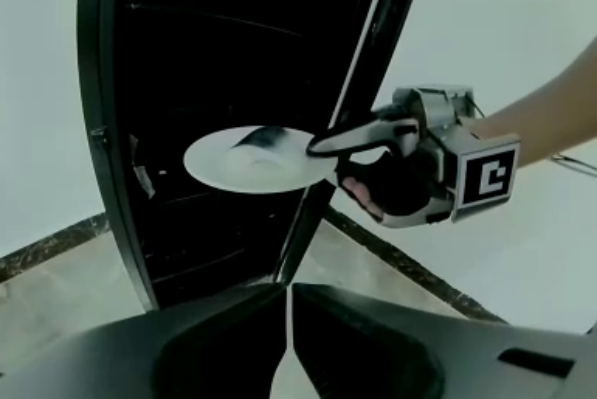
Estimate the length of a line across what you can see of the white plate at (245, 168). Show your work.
Physical size ≈ 14.5 cm
Opposite edges: (185, 159), (335, 159)
Size in the image = 335 − 185 = 150 px
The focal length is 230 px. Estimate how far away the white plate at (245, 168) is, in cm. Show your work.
Distance from the camera = focal length × physical size / size in the image = 230 × 14.5 / 150 = 22.2 cm
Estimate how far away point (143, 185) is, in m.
0.322
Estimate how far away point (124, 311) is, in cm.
48.1
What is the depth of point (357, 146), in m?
0.222
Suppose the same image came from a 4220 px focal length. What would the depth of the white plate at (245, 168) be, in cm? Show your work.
Distance from the camera = focal length × physical size / size in the image = 4220 × 14.5 / 150 = 407.9 cm
